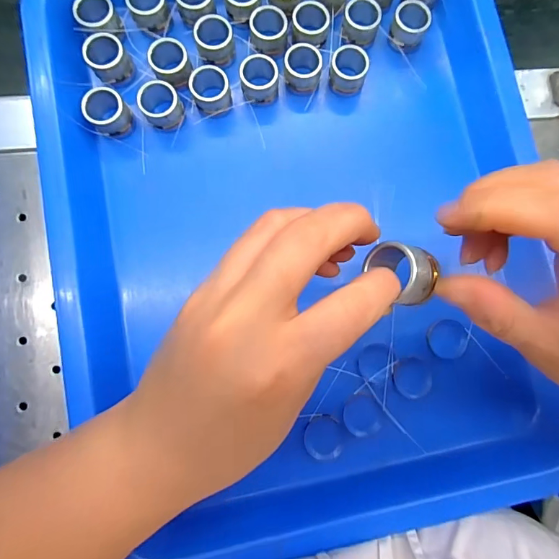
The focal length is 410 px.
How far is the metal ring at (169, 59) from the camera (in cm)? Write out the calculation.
Opposite edges: (174, 38), (174, 87)
True size ≈ 3.2 cm
Apparent size = 87 - 38 = 49 px
Distance = focal length * true size / apparent size = 410 * 3.2 / 49 = 26.8 cm
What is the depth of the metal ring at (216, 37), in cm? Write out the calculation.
Opposite edges: (214, 13), (214, 65)
True size ≈ 3.5 cm
Apparent size = 65 - 13 = 52 px
Distance = focal length * true size / apparent size = 410 * 3.5 / 52 = 27.6 cm
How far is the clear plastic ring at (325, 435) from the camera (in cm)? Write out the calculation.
Opposite edges: (322, 414), (322, 461)
True size ≈ 2.9 cm
Apparent size = 461 - 414 = 47 px
Distance = focal length * true size / apparent size = 410 * 2.9 / 47 = 25.3 cm
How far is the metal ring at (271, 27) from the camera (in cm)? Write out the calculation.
Opposite edges: (269, 5), (269, 55)
True size ≈ 3.4 cm
Apparent size = 55 - 5 = 50 px
Distance = focal length * true size / apparent size = 410 * 3.4 / 50 = 27.9 cm
